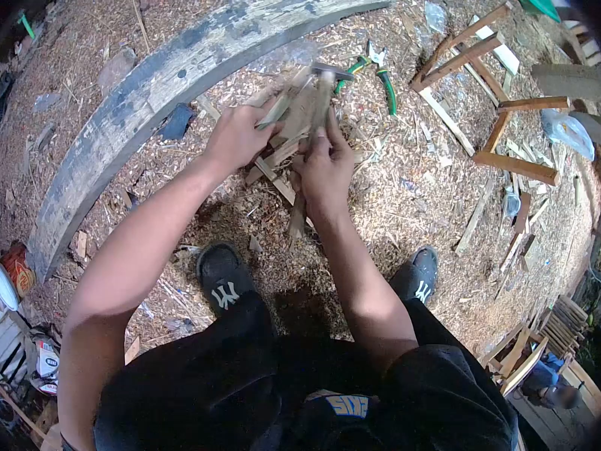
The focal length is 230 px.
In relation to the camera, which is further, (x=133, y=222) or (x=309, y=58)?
(x=309, y=58)

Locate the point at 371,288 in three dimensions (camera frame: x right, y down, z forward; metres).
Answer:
(0.096, 0.084, 0.293)

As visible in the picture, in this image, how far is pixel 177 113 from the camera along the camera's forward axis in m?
0.323

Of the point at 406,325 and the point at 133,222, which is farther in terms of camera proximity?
the point at 406,325

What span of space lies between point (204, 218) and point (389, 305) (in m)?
0.363

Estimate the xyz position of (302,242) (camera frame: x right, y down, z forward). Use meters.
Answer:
(0.005, 0.033, 0.466)

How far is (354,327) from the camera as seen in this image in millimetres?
312

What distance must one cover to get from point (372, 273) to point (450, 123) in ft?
1.279

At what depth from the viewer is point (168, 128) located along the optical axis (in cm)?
33.5

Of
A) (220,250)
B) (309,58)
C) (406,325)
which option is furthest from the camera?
(220,250)

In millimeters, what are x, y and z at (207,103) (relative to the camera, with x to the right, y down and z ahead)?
(-168, -224, 356)

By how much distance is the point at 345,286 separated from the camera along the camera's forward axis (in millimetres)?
303

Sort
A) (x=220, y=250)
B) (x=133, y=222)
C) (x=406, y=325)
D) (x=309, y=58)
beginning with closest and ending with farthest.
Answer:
(x=133, y=222), (x=406, y=325), (x=309, y=58), (x=220, y=250)

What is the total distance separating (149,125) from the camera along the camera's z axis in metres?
0.306

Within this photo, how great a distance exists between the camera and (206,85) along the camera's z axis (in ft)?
1.081

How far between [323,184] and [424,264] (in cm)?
35.8

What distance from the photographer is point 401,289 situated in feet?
1.634

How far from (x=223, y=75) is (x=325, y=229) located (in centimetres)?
32.5

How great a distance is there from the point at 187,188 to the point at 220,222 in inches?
7.71

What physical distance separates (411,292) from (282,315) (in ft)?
1.000

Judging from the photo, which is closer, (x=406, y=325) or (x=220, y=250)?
(x=406, y=325)

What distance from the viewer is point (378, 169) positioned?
1.390 ft

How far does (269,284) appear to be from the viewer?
49.2 cm
